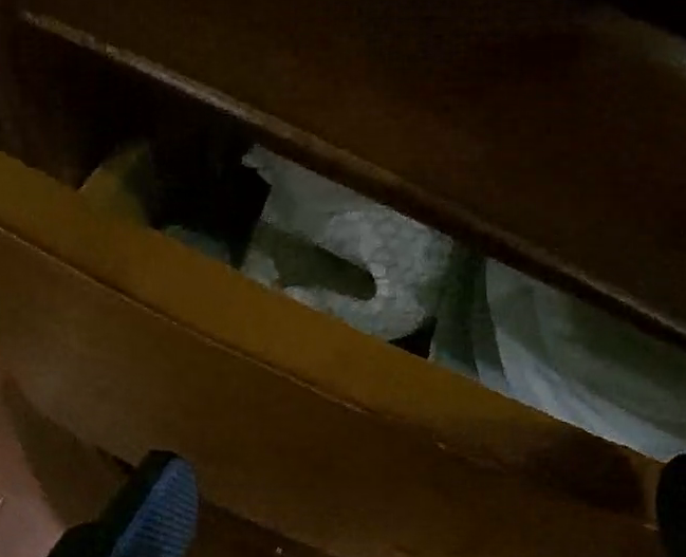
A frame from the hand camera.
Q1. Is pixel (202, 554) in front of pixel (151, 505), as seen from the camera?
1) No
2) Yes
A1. 1) No

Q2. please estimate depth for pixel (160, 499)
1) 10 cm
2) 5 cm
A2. 1) 10 cm

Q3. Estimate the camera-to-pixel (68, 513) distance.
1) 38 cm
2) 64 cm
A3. 1) 38 cm

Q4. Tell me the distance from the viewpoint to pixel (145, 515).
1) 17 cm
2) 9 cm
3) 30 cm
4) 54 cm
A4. 2) 9 cm

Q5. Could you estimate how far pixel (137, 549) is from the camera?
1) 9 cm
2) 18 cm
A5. 1) 9 cm

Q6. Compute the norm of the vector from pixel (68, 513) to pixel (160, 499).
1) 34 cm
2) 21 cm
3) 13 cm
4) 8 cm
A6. 1) 34 cm

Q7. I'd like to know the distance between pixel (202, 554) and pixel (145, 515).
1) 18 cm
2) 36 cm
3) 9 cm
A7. 2) 36 cm

